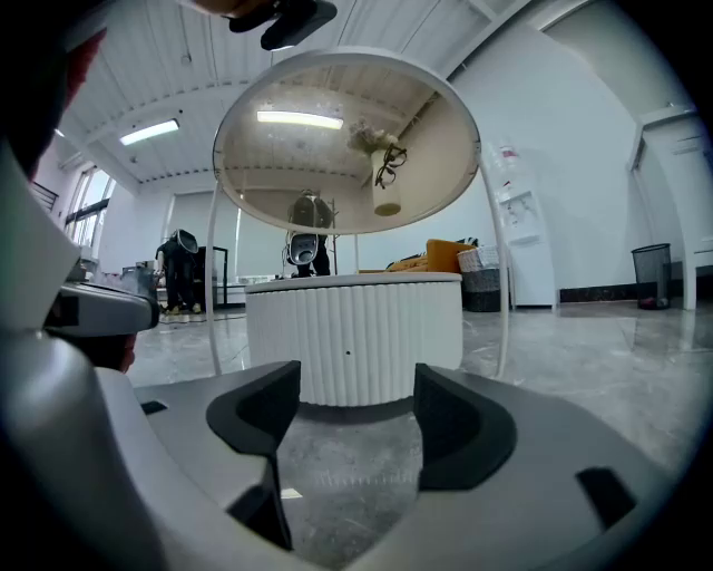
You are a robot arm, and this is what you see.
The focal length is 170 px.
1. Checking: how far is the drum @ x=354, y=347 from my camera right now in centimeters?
16.5 cm.
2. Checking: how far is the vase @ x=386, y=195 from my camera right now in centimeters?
45.2 cm.
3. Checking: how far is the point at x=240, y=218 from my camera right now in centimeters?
309.7 cm.
